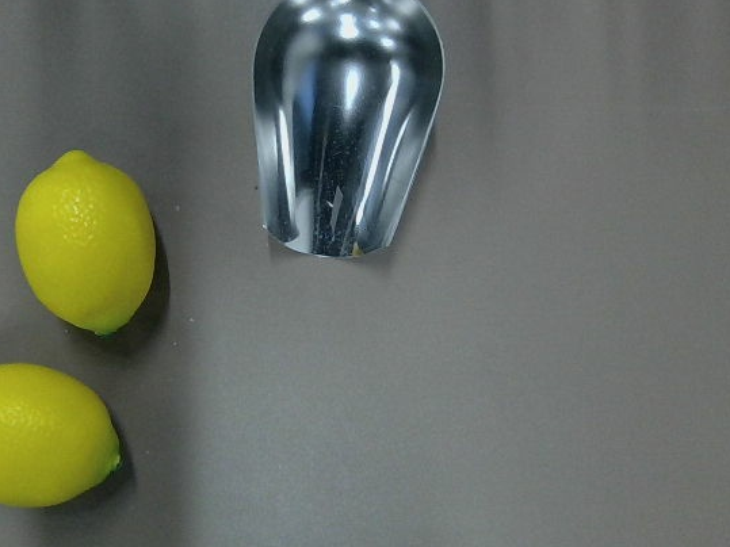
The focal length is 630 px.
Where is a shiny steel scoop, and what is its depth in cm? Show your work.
Location: (347, 67)
Edge pixels: (255, 82), (442, 82)
Size in pixels = 442 − 255 = 187 px
Real size ≈ 9.7 cm
Depth = focal length × real size / size in pixels = 630 × 9.7 / 187 = 32.7 cm
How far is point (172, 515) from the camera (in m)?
0.36
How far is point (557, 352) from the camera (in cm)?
36.8
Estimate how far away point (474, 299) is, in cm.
36.6
